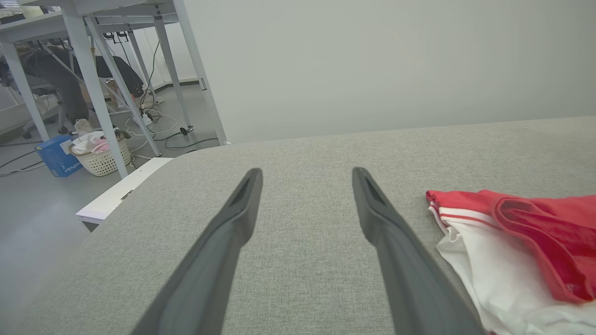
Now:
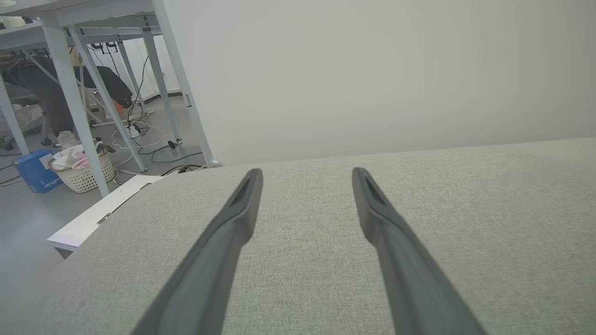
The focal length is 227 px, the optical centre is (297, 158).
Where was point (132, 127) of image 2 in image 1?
[145, 115]
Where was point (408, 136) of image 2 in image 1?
[413, 116]
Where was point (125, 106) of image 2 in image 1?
[137, 95]
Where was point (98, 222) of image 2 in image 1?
[122, 199]
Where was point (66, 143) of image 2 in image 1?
[83, 131]
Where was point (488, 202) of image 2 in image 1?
[481, 166]
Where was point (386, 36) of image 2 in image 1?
[392, 18]
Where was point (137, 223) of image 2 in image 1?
[166, 188]
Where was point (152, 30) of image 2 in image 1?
[164, 19]
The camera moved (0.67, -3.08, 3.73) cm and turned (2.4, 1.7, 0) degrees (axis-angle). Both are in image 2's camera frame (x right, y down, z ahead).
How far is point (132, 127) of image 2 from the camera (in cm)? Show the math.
In image 1: (145, 115)
Lens distortion: small
Corrected for the turn = (145, 115) rotated by (-2.4, -1.7, 0) degrees = (136, 124)
Parallax in x = 136 − 132 = 4 px, too small to triangulate
Depth by eye ≈ 179.4 cm
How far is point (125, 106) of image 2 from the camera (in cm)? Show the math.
In image 1: (137, 95)
Lens distortion: small
Corrected for the turn = (137, 95) rotated by (-2.4, -1.7, 0) degrees = (129, 104)
Parallax in x = 129 − 125 = 4 px, too small to triangulate
Depth by eye ≈ 213.3 cm
